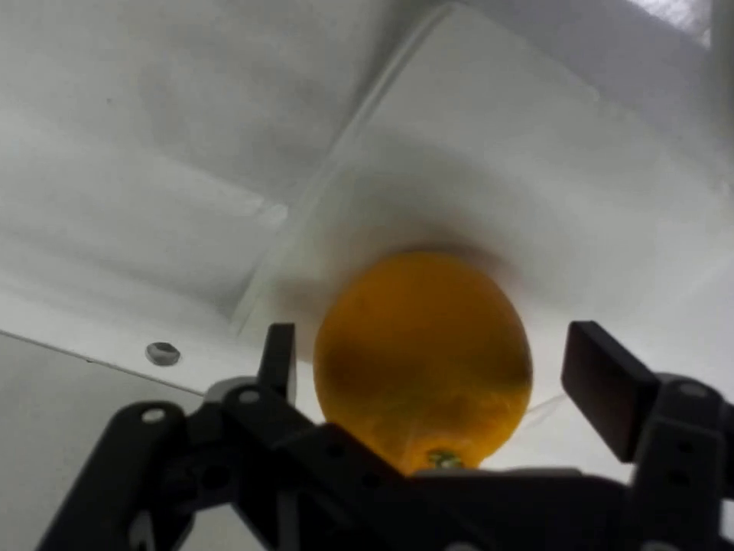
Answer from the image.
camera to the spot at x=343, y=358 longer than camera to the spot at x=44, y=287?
no
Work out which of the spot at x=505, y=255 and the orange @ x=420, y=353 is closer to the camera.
orange @ x=420, y=353
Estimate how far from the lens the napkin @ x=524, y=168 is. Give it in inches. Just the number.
6.5
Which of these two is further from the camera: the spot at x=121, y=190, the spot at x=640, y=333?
spot at x=640, y=333
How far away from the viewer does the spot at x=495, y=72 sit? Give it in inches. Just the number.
5.8
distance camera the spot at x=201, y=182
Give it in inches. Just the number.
6.5
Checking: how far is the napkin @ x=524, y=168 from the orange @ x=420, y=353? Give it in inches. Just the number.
2.5
